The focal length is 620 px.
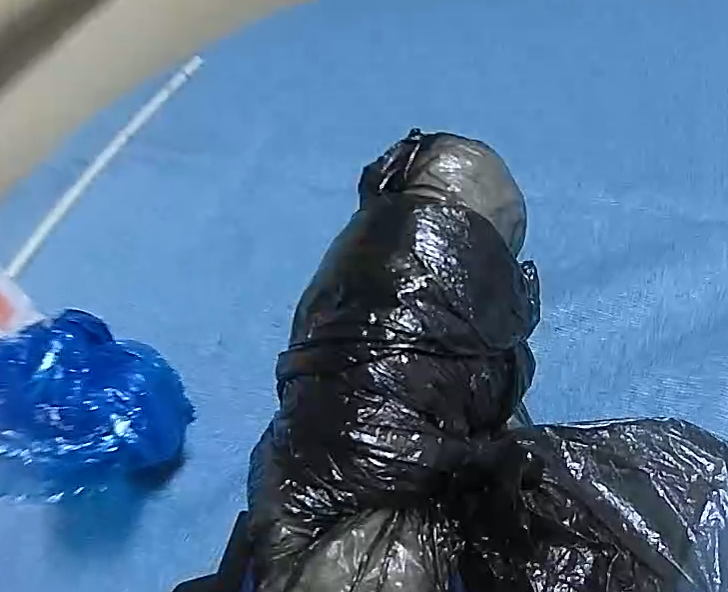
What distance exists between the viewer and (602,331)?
9.23 inches

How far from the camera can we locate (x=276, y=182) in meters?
0.39

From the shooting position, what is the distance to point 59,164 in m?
0.55

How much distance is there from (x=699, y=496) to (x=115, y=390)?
0.650ft

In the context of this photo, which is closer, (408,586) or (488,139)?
(408,586)

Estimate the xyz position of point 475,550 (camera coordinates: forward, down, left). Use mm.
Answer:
(97, 43, -19)

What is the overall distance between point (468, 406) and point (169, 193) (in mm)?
360

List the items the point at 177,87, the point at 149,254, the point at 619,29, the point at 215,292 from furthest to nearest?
the point at 177,87
the point at 619,29
the point at 149,254
the point at 215,292

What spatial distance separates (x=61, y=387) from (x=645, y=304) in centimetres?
23.8

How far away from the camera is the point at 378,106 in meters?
0.42

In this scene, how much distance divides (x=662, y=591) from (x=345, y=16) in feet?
1.99

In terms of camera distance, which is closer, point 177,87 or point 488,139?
point 488,139

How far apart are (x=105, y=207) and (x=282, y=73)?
196 mm

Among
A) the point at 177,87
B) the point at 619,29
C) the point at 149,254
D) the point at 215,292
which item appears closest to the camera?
the point at 215,292

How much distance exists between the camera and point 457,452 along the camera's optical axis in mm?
105

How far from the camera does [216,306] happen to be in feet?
1.03

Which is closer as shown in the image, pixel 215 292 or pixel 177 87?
pixel 215 292

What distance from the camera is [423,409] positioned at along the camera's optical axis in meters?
0.11

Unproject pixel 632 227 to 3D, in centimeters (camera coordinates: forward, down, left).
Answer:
(27.1, -3.5, -12.7)

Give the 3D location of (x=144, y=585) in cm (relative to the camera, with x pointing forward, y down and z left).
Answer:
(21.0, 11.2, 8.7)

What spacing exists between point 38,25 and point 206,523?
0.56 metres

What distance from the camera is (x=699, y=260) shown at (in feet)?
0.81

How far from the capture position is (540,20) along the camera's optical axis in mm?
464
